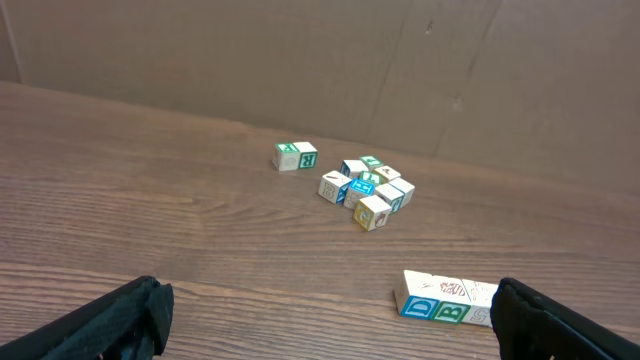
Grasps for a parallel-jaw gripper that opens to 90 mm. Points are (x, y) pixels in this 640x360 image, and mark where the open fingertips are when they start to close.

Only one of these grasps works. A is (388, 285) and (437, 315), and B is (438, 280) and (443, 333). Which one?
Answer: B

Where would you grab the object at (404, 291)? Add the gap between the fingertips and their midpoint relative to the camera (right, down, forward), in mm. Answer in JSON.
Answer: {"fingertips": [[396, 280], [401, 317]], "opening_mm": 45, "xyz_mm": [74, 112, 311]}

